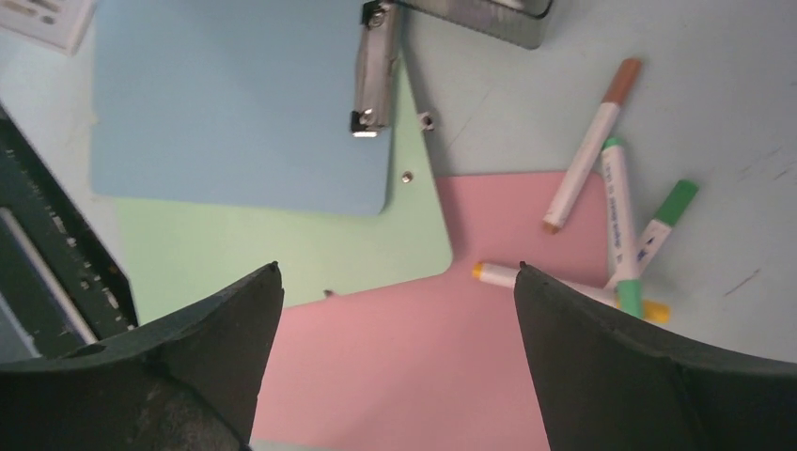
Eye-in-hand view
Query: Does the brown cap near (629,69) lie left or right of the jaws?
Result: right
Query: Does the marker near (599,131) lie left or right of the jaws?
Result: right
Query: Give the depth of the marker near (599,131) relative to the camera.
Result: 261 mm
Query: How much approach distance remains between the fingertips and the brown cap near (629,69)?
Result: 156 mm
